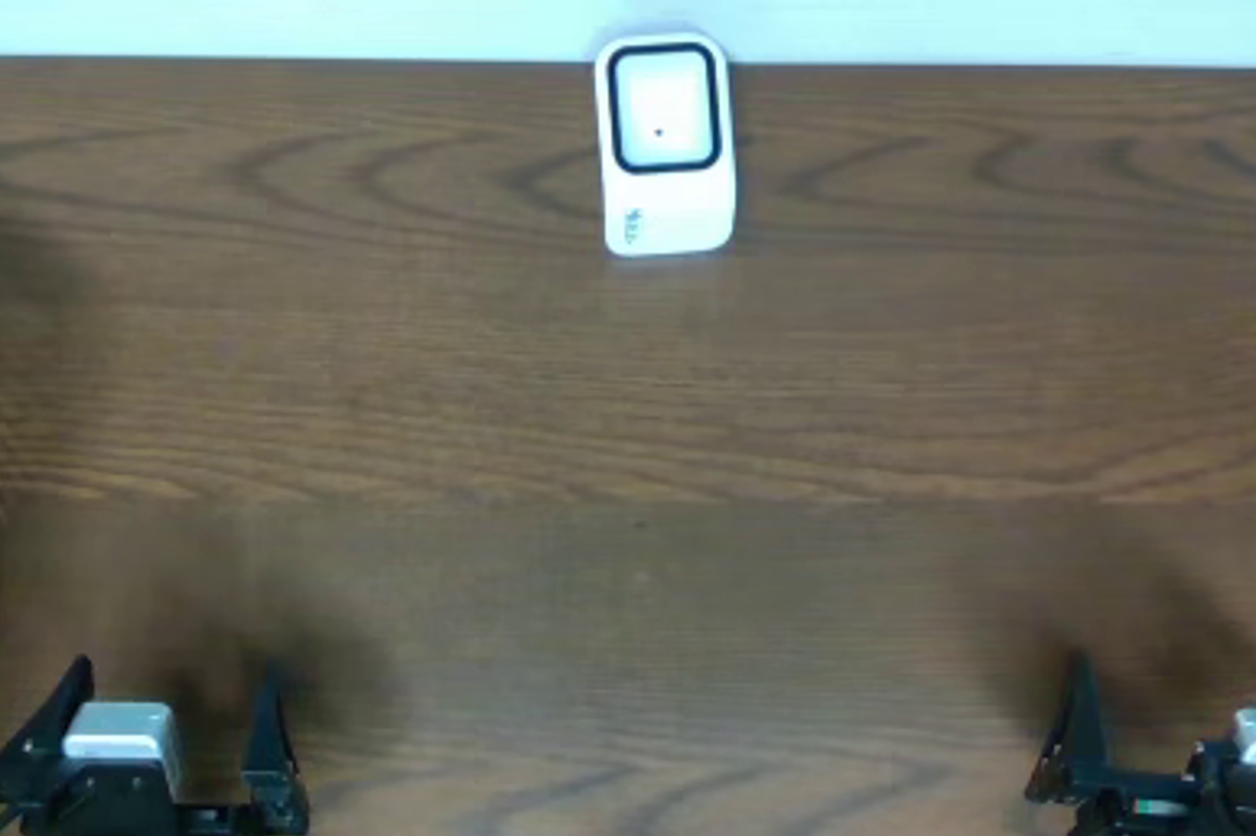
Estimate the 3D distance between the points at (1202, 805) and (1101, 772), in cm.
4.8
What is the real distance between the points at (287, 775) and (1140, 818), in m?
0.398
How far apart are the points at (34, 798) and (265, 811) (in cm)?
10.5
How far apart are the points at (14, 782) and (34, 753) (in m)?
0.016
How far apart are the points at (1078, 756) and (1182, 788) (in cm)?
4.9
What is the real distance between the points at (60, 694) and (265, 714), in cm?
10.1
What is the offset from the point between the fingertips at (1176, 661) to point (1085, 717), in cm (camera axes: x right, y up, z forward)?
-6.0, -2.5, -4.0
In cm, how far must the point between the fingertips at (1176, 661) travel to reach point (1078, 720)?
8.1
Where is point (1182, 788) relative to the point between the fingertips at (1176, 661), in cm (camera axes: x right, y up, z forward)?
-2.3, -5.6, -6.5
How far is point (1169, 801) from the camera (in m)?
0.693
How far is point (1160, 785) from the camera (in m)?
0.696
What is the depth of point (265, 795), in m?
0.709
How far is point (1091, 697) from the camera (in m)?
0.730
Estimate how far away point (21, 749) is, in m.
0.695
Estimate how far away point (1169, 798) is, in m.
0.694
